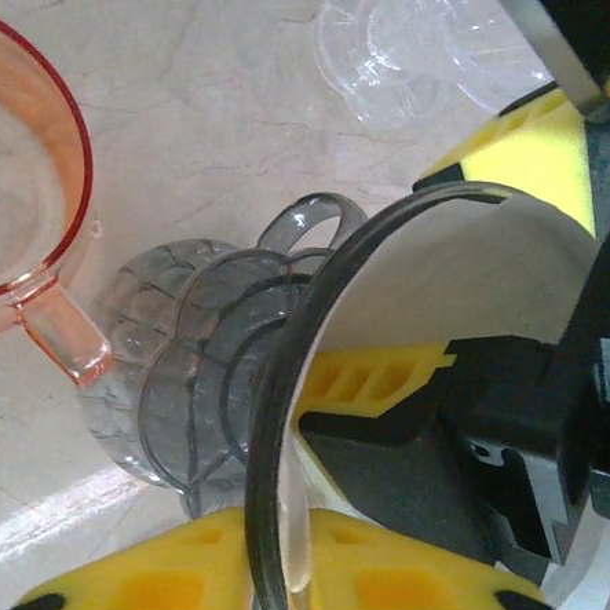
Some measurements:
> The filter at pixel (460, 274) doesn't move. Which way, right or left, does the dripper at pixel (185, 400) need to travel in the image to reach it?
right
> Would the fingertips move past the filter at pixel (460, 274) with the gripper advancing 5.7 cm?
yes
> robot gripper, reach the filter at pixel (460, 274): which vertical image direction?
up
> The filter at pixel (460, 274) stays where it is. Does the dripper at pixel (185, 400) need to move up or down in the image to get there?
up
